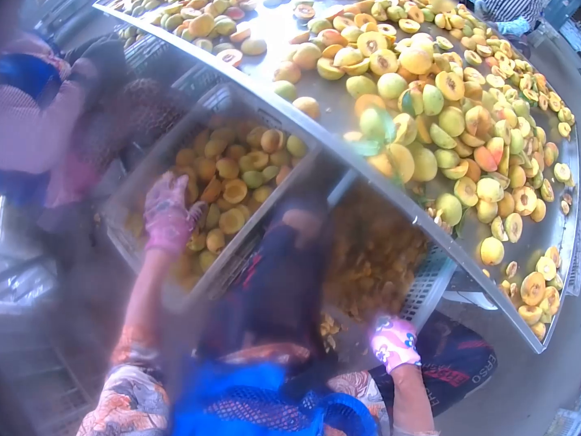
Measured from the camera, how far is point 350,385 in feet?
1.145

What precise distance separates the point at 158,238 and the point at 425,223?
0.425 metres

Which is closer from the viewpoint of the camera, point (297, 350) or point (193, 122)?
point (297, 350)

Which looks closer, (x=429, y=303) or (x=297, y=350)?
(x=297, y=350)

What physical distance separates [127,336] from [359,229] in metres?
0.611

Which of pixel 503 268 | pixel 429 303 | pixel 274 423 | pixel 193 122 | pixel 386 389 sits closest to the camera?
pixel 274 423

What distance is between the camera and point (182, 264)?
1.801ft

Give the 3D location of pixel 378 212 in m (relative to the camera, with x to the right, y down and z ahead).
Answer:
(0.263, -0.017, 0.718)

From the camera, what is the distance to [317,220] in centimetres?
35.7

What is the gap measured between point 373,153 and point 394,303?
1.422 ft

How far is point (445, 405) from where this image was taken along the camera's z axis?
27.1cm

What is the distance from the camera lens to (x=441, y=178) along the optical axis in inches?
16.82

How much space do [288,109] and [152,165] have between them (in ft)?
1.327

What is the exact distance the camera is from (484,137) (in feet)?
1.219

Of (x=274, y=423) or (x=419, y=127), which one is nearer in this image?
(x=274, y=423)

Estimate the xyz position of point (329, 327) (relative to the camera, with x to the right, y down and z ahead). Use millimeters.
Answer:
(116, 336, 704)

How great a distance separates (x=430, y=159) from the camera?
1.245 feet

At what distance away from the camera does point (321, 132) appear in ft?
1.253

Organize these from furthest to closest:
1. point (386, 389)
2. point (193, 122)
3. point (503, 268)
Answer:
point (193, 122) > point (503, 268) > point (386, 389)

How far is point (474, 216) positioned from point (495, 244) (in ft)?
0.239

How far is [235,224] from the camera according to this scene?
60.0 cm

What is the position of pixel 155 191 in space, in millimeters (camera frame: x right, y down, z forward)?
(-249, -48, 411)

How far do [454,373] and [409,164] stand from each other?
360mm
